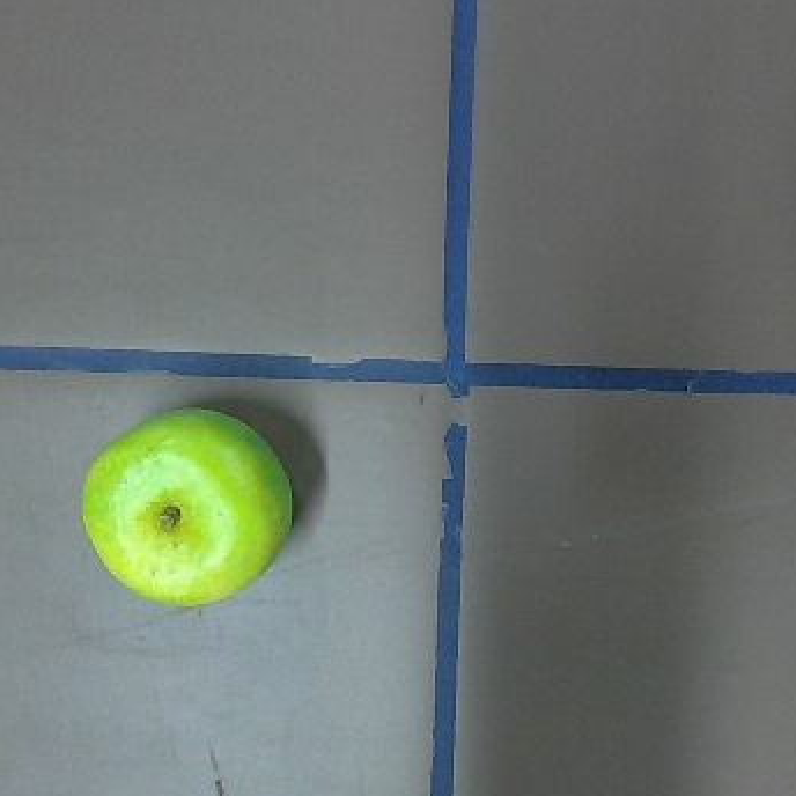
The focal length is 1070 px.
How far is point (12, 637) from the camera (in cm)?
48.4
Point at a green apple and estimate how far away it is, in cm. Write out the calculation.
Position in the image: (188, 494)
Endpoints: (104, 563), (272, 451)
Span in pixels = √((272 − 104)² + (563 − 451)²) = 202 px
True span ≈ 7.9 cm
Depth = focal length × true span ÷ span in pixels = 1070 × 7.9 ÷ 202 = 41.8 cm
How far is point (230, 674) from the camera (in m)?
0.488
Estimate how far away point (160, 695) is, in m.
0.489
